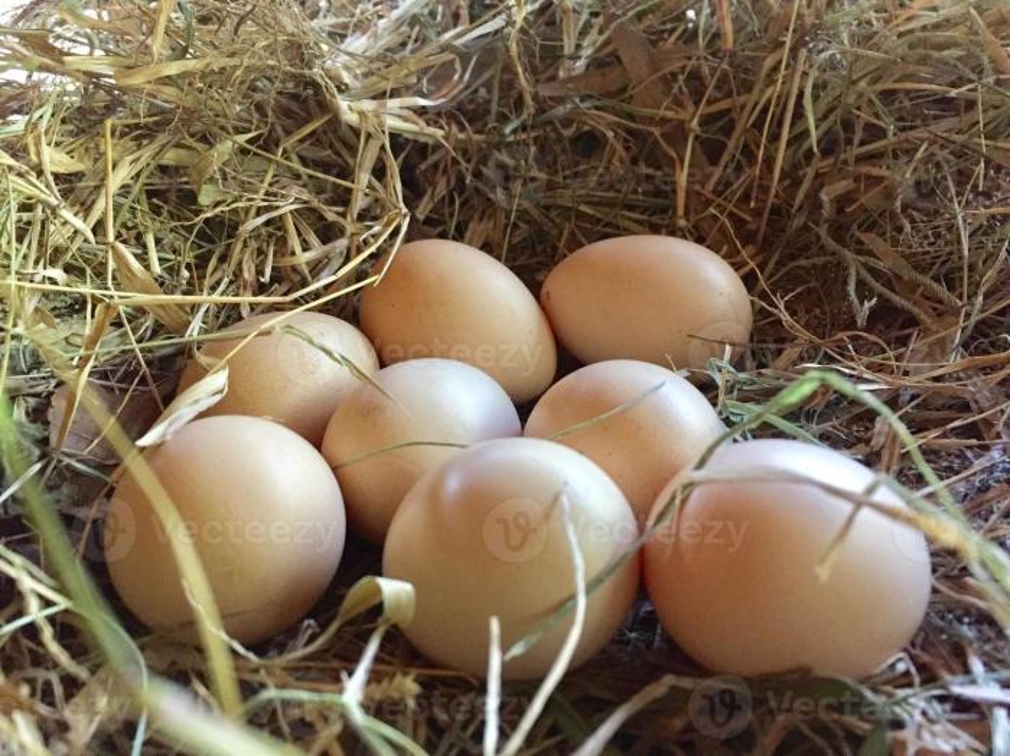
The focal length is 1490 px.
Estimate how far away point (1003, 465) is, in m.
0.31
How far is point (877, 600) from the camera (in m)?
0.25
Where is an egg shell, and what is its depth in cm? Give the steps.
Position in the image: (778, 559)
Opposite edges: (651, 541), (928, 590)
Size in pixels = √((928 - 651)² + (590 - 541)²) = 281 px
Actual size ≈ 4.8 cm
Distance = focal length × actual size / size in pixels = 1490 × 4.8 / 281 = 25.5 cm
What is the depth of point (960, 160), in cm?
36.5
